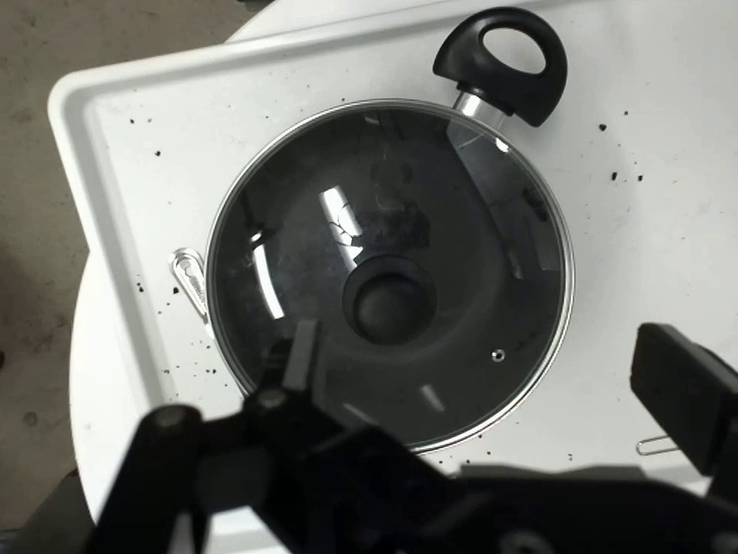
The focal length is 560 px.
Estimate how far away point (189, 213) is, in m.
0.490
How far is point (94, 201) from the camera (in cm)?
48.1
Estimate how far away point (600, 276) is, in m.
0.494
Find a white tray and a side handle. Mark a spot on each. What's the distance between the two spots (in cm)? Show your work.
White tray: at (715, 177), depth ≈ 47.0 cm
Side handle: at (539, 84), depth ≈ 34.3 cm
Difference in the image plane ≈ 18.8 cm
Depth difference = 47.0 - 34.3 = 12.7 cm
Distance = √(difference in the image plane² + depth difference²) = √(18.8² + 12.7²) = 22.7 cm
